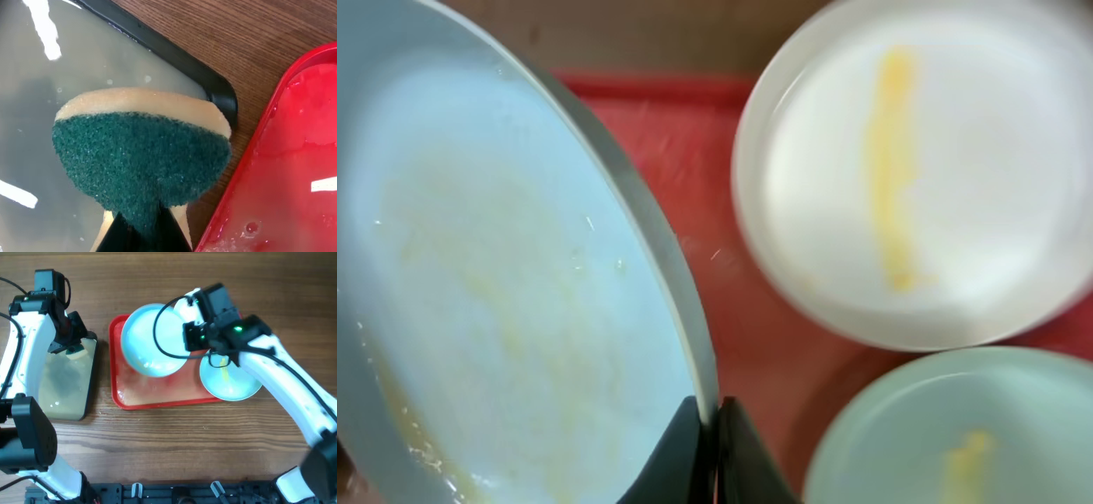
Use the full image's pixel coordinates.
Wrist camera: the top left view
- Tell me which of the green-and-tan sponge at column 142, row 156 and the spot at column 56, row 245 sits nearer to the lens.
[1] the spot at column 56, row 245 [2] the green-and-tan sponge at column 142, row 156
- [2]
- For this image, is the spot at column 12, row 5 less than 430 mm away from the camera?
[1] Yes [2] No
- [1]
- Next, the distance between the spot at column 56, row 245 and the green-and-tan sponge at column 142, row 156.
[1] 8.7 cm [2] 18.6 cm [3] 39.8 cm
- [2]
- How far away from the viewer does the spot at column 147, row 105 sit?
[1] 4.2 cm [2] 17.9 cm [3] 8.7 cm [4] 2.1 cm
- [3]
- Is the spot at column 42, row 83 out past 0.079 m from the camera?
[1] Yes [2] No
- [1]
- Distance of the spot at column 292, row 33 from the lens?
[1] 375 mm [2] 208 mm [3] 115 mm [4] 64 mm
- [2]
